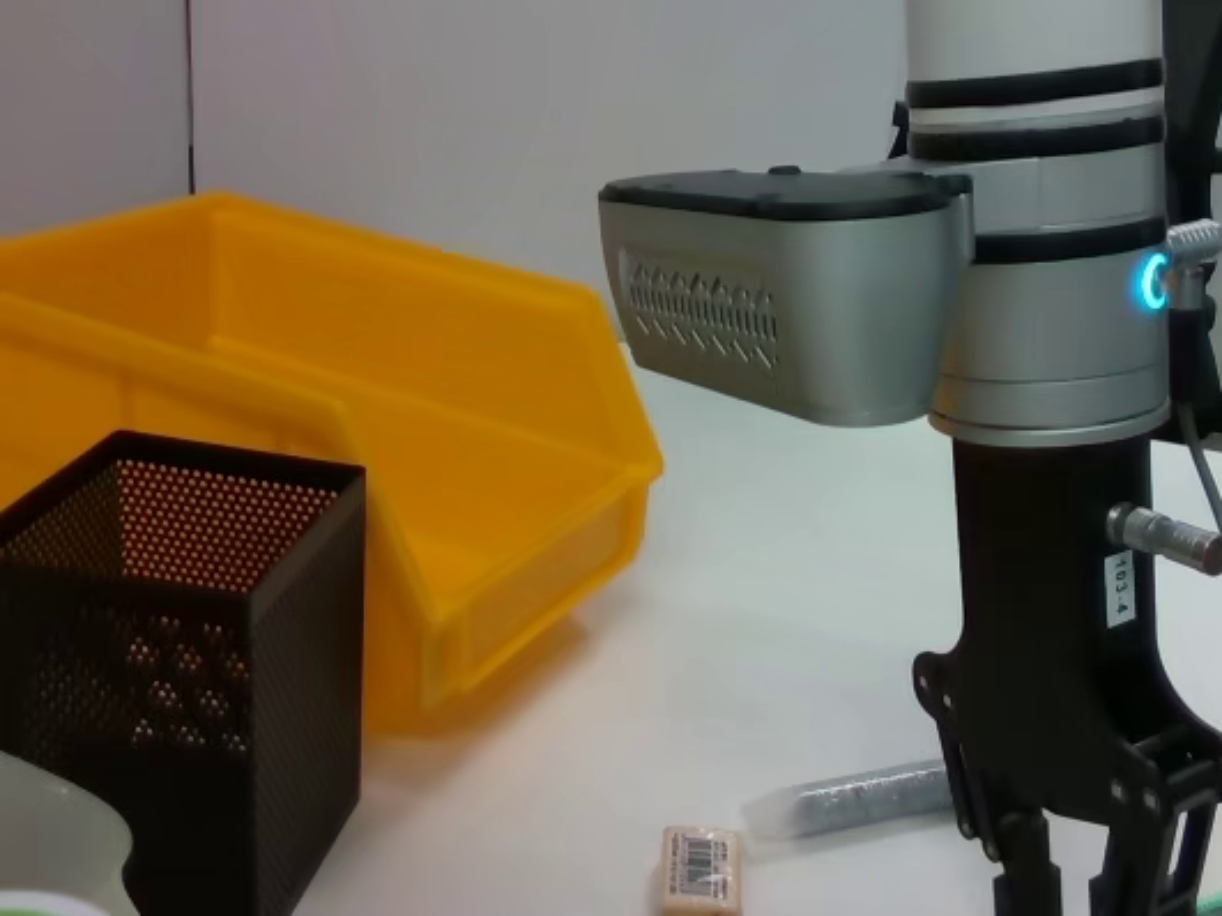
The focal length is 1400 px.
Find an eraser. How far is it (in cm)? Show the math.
Pixel: (703, 859)
Opposite edges: (661, 872), (739, 872)
Apparent span = 739 - 661 = 78 px
Actual span ≈ 2.1 cm
Depth = focal length × actual span / apparent span = 1400 × 2.1 / 78 = 37.7 cm
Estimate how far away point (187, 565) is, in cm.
39.2
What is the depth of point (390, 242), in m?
0.536
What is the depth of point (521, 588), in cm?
44.4
